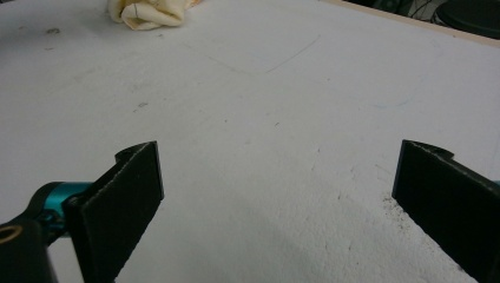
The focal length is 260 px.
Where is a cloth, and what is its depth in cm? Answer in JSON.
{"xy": [144, 14], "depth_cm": 33.3}
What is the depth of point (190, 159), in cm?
19.4
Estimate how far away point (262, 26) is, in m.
0.355
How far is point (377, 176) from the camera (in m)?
0.181
